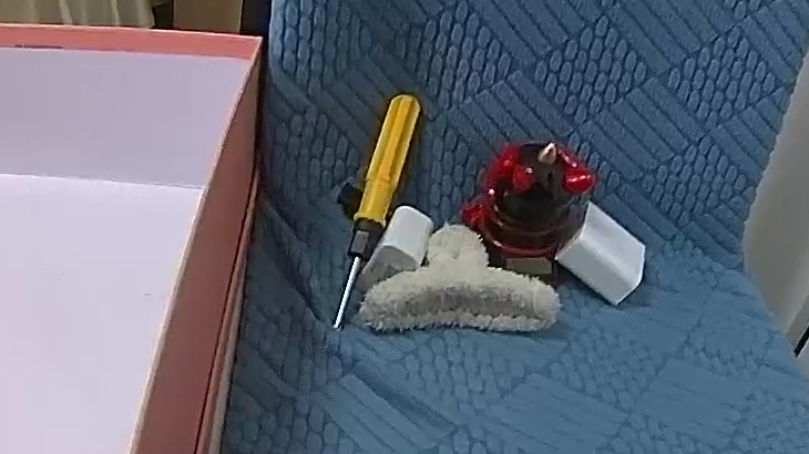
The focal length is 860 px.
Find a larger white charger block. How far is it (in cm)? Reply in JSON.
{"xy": [605, 258], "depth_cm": 55.0}
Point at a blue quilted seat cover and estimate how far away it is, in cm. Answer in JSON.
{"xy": [544, 430], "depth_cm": 47.0}
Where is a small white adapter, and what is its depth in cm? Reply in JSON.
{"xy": [402, 241], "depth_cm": 50.7}
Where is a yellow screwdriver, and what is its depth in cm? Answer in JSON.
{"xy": [383, 175], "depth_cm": 51.8}
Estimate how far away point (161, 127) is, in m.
0.52
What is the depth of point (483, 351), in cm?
50.9
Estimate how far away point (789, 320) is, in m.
0.74
